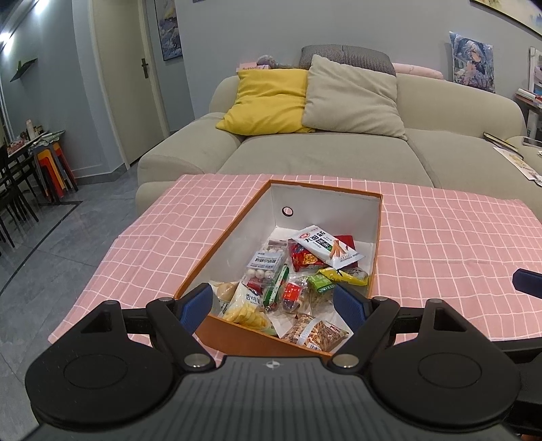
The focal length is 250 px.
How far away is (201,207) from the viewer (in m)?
0.632

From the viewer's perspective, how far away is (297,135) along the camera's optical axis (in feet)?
3.174

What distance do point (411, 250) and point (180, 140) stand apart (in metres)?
0.887

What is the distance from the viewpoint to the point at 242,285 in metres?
0.329

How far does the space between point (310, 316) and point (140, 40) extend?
3003mm

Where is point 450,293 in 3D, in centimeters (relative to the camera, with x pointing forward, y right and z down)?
(34.6, 30.9, 11.6)

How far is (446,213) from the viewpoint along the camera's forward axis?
0.513 metres

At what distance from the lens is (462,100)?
948 mm

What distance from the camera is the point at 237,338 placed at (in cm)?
26.6

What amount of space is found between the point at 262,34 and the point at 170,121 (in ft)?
6.159

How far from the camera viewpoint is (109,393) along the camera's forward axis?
0.042 metres

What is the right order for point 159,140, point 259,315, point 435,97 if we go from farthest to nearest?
point 159,140
point 435,97
point 259,315

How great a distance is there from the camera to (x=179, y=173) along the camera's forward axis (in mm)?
830

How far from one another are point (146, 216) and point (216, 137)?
1.627ft

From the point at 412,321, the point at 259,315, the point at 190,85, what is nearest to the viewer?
the point at 412,321

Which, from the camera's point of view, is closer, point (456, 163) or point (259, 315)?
point (259, 315)

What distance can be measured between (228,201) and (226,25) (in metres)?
1.246

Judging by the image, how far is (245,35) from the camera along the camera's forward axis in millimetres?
1166

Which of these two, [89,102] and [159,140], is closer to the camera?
[89,102]

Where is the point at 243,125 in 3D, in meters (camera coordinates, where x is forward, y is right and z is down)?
(1.014, -0.118, -0.433)

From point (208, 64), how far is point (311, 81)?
76.4 cm

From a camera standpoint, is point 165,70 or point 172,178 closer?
point 172,178

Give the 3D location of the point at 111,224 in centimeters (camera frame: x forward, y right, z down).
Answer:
(140.1, -103.1, -1.5)
